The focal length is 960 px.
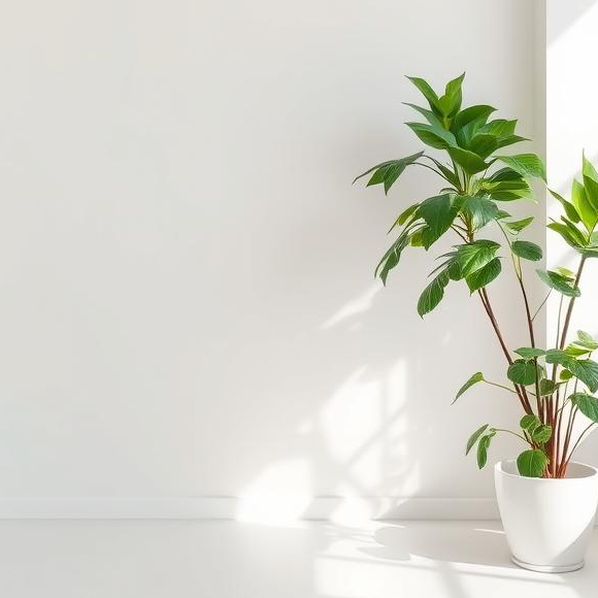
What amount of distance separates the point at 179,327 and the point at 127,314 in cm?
22

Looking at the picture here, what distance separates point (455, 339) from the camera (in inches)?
153

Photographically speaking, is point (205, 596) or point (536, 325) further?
point (536, 325)

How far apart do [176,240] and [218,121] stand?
506mm

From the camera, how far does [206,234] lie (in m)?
3.84

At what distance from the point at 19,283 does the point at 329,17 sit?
164 cm

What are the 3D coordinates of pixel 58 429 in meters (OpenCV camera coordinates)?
(-0.96, 0.52, 3.87)

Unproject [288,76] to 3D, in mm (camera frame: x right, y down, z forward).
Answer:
(-43, -888, 3799)

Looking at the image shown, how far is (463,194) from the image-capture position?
332 cm

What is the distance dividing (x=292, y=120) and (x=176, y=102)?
0.47 meters

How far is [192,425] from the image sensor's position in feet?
12.7

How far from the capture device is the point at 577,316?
3.74 meters

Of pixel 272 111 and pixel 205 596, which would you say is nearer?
pixel 205 596

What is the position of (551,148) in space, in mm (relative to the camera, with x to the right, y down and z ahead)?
(972, -580, 3706)

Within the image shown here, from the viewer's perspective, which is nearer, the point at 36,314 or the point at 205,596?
the point at 205,596

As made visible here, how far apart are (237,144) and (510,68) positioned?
44.9 inches

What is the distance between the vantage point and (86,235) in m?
3.83

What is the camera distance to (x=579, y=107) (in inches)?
146

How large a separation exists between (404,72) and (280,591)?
79.1 inches

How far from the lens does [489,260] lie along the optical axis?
317 cm

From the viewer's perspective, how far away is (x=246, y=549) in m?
3.53
